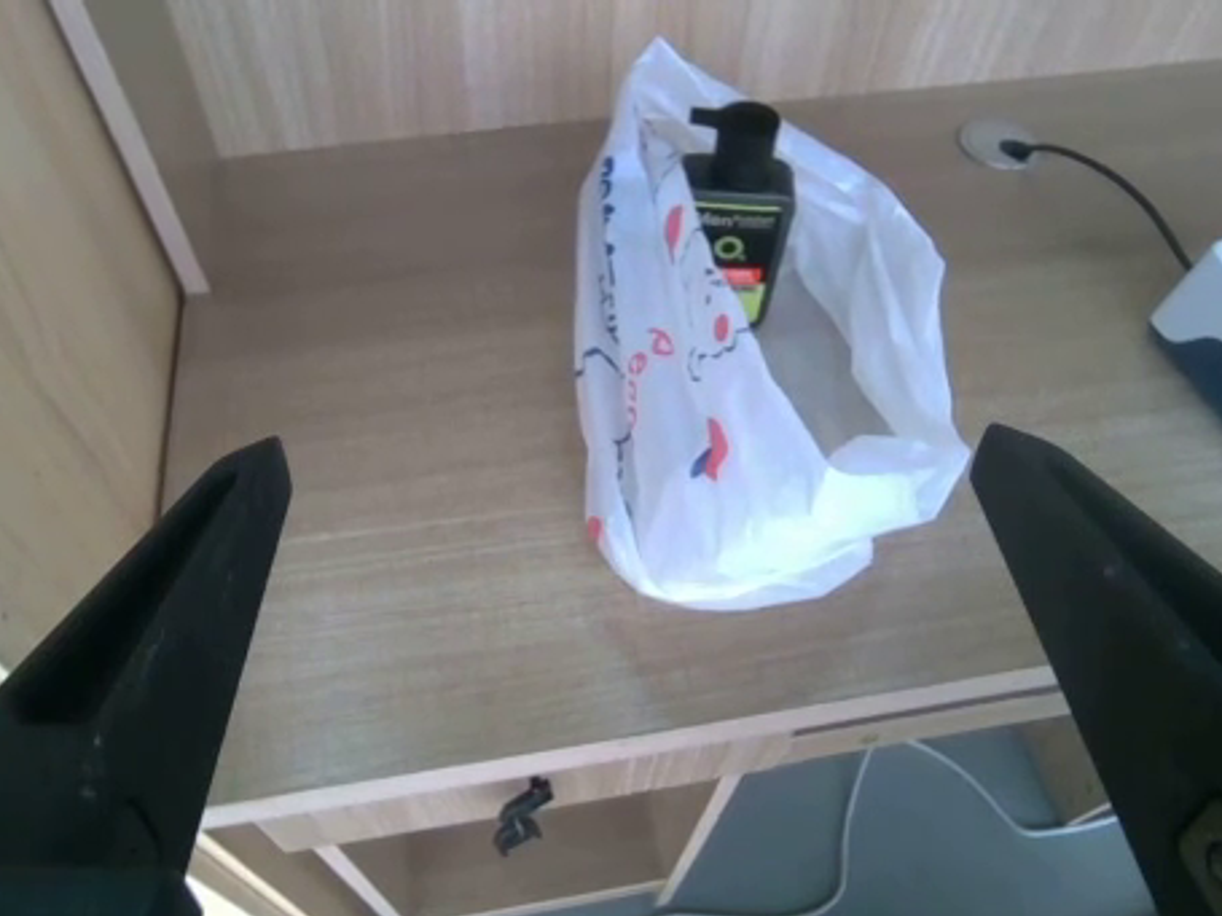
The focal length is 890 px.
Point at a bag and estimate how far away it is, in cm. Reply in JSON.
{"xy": [761, 511], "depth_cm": 32.4}
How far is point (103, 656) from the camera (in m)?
0.091
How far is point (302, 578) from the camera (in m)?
0.438
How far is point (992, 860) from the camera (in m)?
1.003
